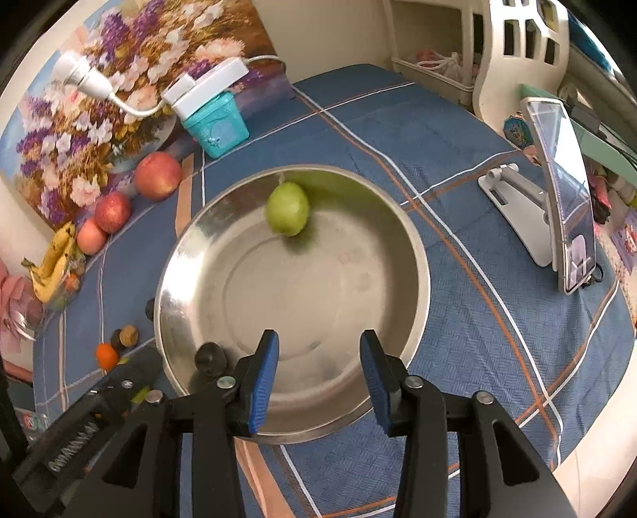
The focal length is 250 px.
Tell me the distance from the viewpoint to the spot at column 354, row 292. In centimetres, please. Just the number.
18.9
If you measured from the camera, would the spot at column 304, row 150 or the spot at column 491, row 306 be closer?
spot at column 491, row 306
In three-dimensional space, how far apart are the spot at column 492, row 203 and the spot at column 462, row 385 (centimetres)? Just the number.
17.3
